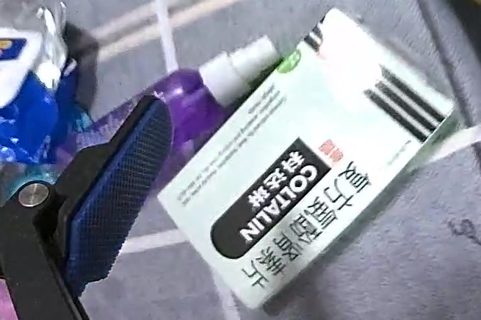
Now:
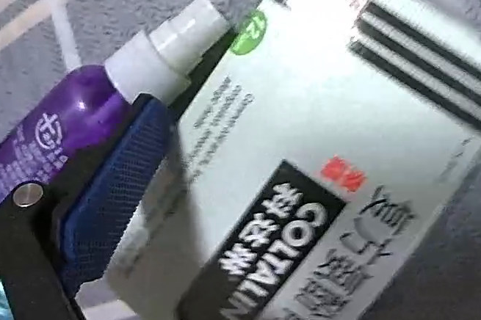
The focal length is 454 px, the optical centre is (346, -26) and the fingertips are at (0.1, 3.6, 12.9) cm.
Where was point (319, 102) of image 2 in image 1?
[324, 107]
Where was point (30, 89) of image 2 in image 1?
[137, 81]
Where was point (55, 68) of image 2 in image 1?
[159, 70]
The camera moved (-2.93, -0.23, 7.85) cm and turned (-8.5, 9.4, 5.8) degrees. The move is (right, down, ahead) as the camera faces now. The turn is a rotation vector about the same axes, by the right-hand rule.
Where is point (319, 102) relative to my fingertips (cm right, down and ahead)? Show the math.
Match in image 1: (324, 107)
Lens distortion: small
Corrected for the turn = (324, 107) rotated by (8.5, -9.4, -5.8) degrees = (260, 43)
Parallax in x = 260 - 319 = -59 px
Pixels from centre = 260 - 346 = -86 px
Depth = (focal length × move right - pixels from centre × move ahead) / parallax = (454 × (-2.93) - (-86) × 7.85) / (-59) = (-1330.22 - (-675.1)) / (-59) = -655.12 / (-59) = 11.1 cm
Right of the camera = (x - centre x) × depth / focal length = (319 - 346) × 11.1 / 454 = -0.7 cm
Down from the camera = (y - centre y) × depth / focal length = (102 - (-26)) × 11.1 / 454 = 3.1 cm
From the fingertips = (right, down, depth) - fingertips = (-0.7, 3.1, 11.1) - (0.1, 3.6, 12.9) = (-0.8, -0.5, -1.8) cm
Between the fingers? yes
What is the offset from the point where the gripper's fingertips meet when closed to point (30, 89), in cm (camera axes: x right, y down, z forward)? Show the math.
Match in image 1: (137, 81)
Lens distortion: too large to triangulate
Depth ≈ 13.6 cm
Right of the camera ≈ -11.9 cm
Down from the camera ≈ 4.3 cm
From the fingertips = (right, down, depth) - fingertips = (-11.9, 4.3, 13.6) - (0.1, 3.6, 12.9) = (-12.0, 0.7, 0.7) cm
Between the fingers? no
